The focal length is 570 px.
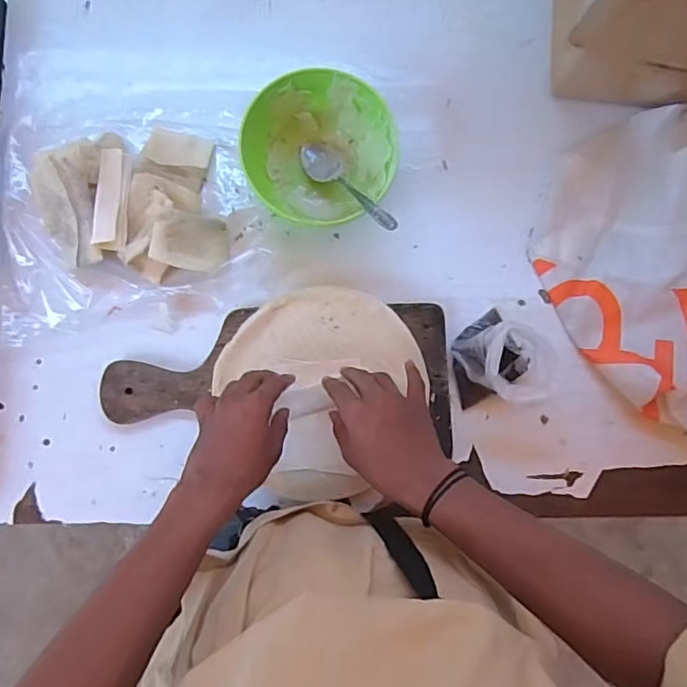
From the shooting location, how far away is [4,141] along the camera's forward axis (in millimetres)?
593

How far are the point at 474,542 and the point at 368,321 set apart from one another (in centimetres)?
24.4

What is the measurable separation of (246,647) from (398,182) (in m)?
0.467

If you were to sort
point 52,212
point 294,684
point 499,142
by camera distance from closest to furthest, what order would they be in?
point 294,684 → point 52,212 → point 499,142

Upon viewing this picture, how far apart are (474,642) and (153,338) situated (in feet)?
1.392

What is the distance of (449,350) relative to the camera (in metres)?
0.591

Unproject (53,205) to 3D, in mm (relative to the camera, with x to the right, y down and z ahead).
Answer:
(-286, -136, 563)

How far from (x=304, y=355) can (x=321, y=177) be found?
0.612 ft

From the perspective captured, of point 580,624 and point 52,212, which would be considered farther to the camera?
point 52,212

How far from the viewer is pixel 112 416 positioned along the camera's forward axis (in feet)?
1.887

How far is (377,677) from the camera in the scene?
0.966 ft

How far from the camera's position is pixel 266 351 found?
579 mm

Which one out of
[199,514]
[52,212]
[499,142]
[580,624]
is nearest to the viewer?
[580,624]

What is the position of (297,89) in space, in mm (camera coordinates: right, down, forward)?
(-45, -248, 557)

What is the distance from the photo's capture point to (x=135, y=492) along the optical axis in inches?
22.65

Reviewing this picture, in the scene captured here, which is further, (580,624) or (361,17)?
(361,17)

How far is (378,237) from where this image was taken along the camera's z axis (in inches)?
24.26

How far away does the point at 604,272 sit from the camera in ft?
1.955

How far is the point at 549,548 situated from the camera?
0.384 m

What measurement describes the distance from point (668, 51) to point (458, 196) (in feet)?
0.738

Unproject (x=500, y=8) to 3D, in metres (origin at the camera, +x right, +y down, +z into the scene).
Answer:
(0.173, -0.371, 0.634)

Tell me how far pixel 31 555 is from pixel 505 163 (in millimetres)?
1287

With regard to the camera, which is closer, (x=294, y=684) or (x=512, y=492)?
(x=294, y=684)
